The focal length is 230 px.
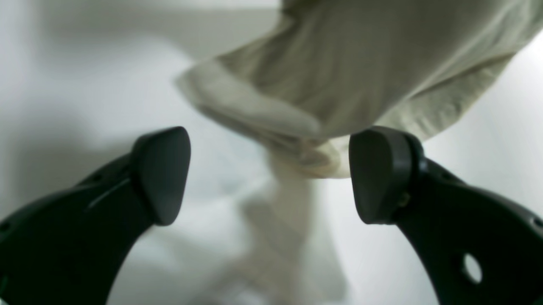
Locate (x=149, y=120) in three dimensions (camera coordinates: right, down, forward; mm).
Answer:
(-72, -20, 132)

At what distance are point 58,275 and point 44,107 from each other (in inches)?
4.79

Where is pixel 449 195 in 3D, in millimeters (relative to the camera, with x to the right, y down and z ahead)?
(46, 11, 61)

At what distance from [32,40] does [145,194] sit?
0.149m

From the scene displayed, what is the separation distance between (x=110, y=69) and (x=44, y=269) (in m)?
0.128

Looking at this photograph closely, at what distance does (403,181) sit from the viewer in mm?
69

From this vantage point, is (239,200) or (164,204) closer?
(164,204)

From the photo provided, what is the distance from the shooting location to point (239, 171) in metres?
0.134

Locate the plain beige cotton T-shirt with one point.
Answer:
[348,72]

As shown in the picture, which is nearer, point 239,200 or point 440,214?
point 440,214

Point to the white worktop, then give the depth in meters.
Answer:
(64, 85), 0.131 meters

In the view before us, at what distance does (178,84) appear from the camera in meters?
0.141

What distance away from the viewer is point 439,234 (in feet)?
0.210

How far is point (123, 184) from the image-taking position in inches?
2.63

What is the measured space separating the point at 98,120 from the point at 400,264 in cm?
18.7

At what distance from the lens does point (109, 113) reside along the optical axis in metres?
0.130

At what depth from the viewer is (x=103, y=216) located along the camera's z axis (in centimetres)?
6.1

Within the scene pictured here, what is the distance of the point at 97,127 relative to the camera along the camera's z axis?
0.127 meters
